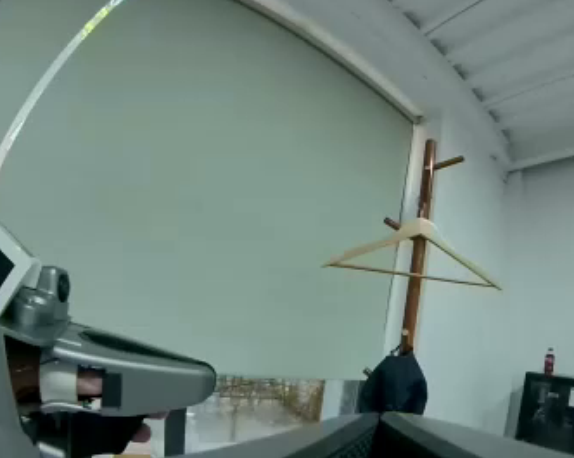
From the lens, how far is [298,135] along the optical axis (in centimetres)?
126.4

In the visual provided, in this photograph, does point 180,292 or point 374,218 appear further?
point 374,218

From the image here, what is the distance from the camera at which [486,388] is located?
1239 millimetres

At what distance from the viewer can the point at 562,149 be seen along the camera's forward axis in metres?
1.384

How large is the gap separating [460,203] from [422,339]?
36.01 inches

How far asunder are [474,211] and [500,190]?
26.58 inches

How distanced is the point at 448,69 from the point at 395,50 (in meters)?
0.442

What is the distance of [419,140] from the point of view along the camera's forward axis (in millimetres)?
1595

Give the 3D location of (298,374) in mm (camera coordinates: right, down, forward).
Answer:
(19, 606, 1012)

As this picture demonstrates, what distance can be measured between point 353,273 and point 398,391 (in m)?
0.831

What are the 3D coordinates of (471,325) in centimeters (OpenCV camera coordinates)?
(110.9, 57.0, 124.8)

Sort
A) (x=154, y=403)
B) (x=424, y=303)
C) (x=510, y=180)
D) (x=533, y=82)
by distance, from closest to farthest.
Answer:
(x=154, y=403), (x=424, y=303), (x=533, y=82), (x=510, y=180)

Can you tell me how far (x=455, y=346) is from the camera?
1.148 m

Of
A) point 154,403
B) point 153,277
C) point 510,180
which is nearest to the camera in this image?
point 154,403

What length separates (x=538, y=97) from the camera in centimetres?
132.4

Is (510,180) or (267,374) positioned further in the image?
(510,180)

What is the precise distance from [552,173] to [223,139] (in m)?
2.470

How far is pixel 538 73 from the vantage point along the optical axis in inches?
46.64

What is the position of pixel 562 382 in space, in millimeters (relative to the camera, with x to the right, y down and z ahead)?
(1409, 765, 696)

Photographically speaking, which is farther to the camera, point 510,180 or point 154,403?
point 510,180

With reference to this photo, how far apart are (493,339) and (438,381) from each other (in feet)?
2.594

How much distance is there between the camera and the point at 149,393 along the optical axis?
0.425ft

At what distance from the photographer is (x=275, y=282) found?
1073 millimetres
